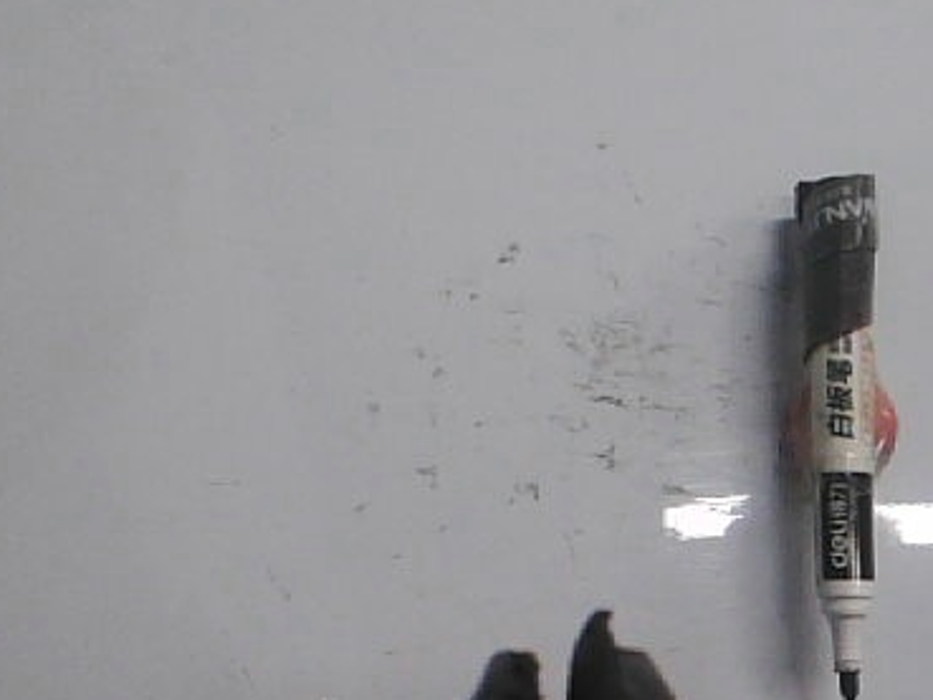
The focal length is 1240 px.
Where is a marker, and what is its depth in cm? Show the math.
Position in the image: (835, 208)
Endpoints: (835, 178), (835, 670)
Size in the image = 670 - 178 = 492 px
Physical size ~ 13.0 cm
Distance = focal length * physical size / size in the image = 1240 * 13.0 / 492 = 32.8 cm
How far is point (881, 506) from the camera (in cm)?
35.3
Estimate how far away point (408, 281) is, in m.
0.353
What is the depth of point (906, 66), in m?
0.363
